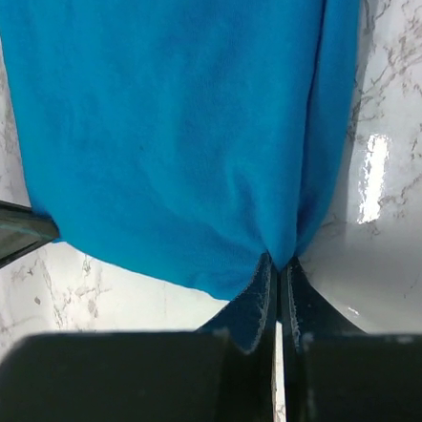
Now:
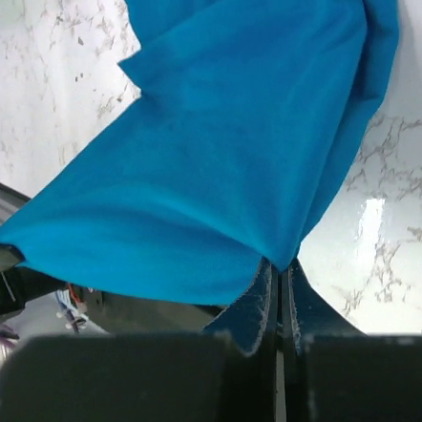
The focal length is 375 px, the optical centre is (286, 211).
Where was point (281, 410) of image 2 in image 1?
on the gripper
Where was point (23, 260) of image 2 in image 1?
moved
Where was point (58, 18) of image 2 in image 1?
out of view
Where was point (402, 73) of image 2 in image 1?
hidden
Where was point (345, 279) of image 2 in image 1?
out of view
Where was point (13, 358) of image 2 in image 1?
on the gripper
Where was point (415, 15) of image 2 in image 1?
hidden
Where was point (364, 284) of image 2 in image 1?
out of view
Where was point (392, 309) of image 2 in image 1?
out of view
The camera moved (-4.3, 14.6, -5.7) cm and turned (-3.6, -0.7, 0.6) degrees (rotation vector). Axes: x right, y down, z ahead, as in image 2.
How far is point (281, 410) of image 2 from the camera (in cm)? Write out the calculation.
Match in image 1: it moves with the camera, so can't triangulate
Depth: about 6.9 cm
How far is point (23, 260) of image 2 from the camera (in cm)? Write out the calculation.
Match in image 1: it moved, so can't triangulate
Depth: about 24.2 cm
